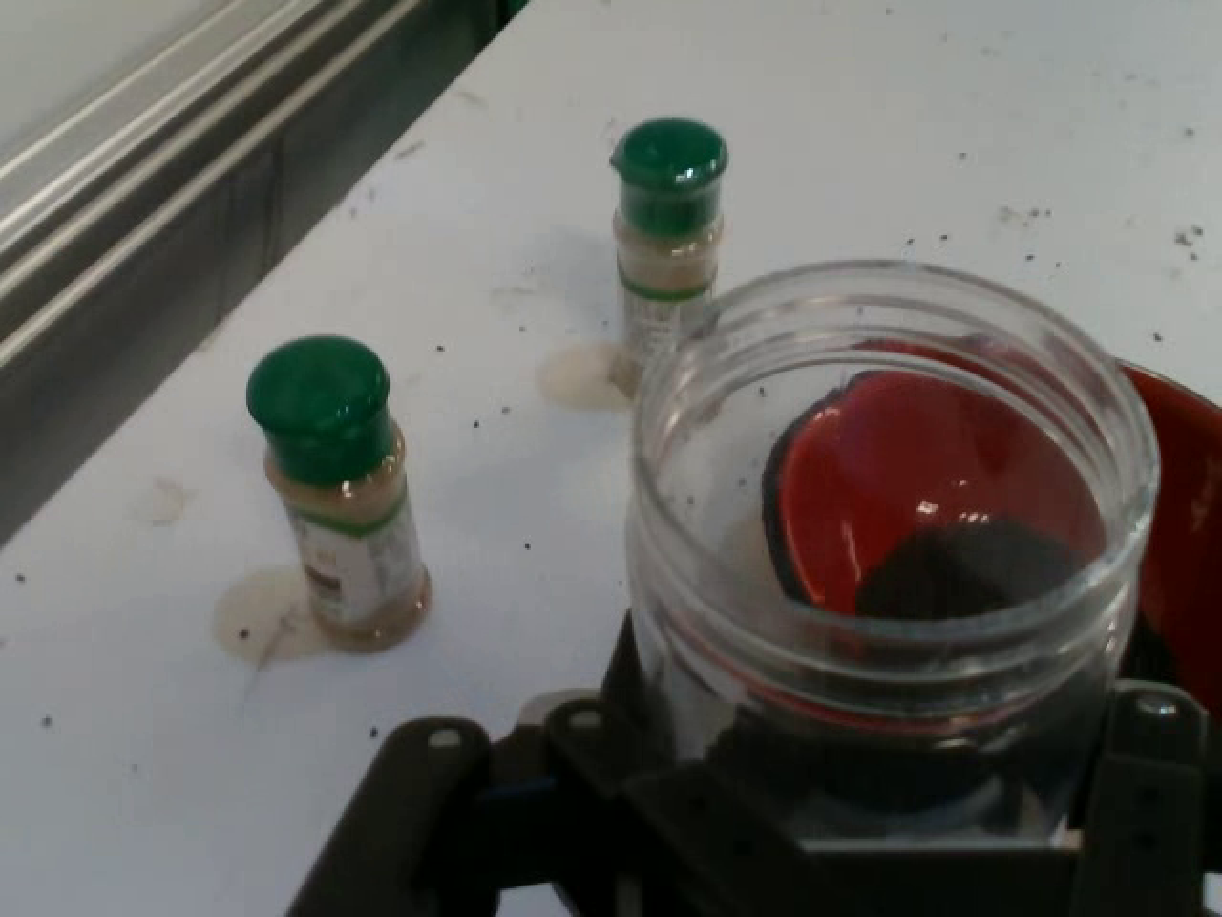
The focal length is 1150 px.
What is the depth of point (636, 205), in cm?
37.4
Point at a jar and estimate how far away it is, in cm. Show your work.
Location: (316, 392)
Endpoints: (287, 508), (405, 477)
Span in pixels = √((405 − 287)² + (508 − 477)²) = 122 px
Actual span ≈ 3.2 cm
Distance from the camera = focal length × actual span / span in pixels = 1150 × 3.2 / 122 = 30.2 cm
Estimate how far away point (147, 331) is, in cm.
67.4
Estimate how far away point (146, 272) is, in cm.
64.2
